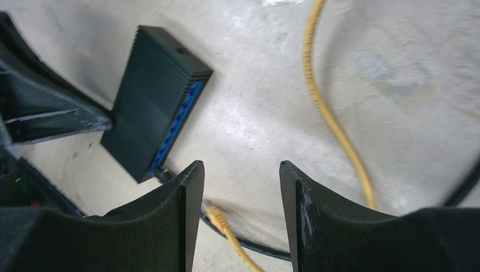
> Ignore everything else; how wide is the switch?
Around 6.8 centimeters across.
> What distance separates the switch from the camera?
22.3 centimeters or so.
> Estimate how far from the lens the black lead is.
It's 25.1 centimeters away.
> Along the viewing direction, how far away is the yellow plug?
Maybe 23.7 centimeters.
